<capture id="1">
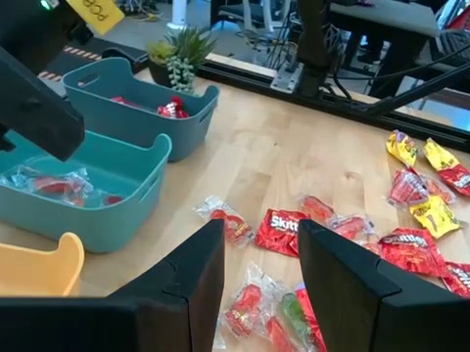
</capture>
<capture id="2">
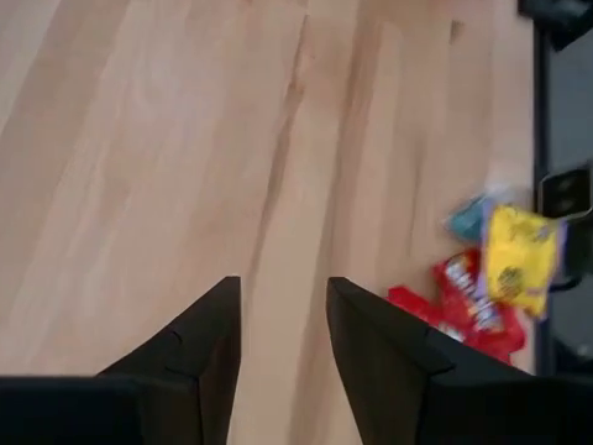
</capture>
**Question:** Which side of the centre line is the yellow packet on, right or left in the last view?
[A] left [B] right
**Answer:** [B] right

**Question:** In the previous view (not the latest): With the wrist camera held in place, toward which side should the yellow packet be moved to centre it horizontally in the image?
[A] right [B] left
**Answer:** [B] left

